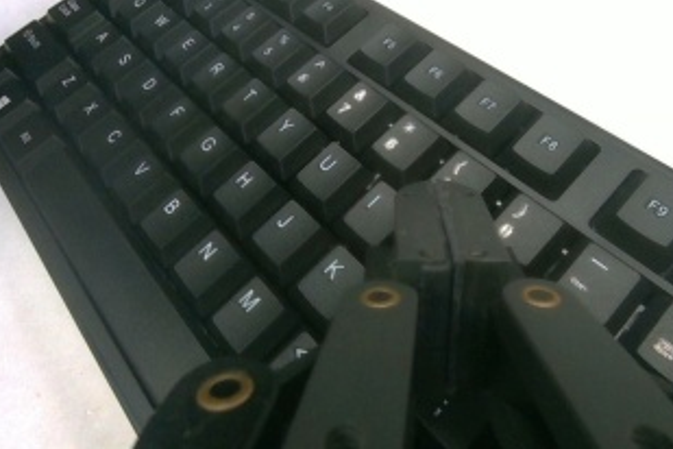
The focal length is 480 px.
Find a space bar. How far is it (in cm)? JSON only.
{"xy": [155, 341], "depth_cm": 11.1}
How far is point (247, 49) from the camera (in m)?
0.15
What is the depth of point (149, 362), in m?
0.11
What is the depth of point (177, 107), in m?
0.14
